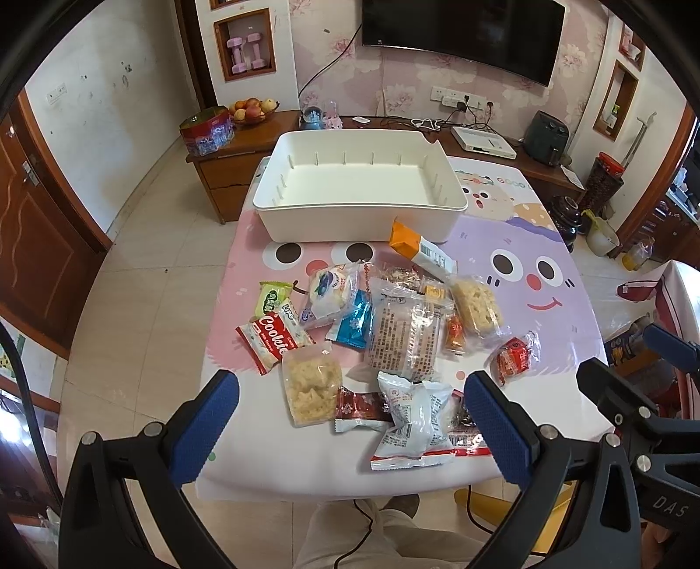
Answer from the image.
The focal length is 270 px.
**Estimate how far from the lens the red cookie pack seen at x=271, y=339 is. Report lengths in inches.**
Around 12.5 in.

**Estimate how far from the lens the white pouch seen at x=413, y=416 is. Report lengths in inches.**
Around 9.0 in.

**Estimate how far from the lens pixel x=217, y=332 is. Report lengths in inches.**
Around 13.5 in.

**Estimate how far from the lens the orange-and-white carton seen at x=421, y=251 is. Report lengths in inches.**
Around 13.5 in.

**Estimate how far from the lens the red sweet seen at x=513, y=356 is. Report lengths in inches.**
Around 11.2 in.

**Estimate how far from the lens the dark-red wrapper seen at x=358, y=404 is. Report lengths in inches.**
Around 10.9 in.

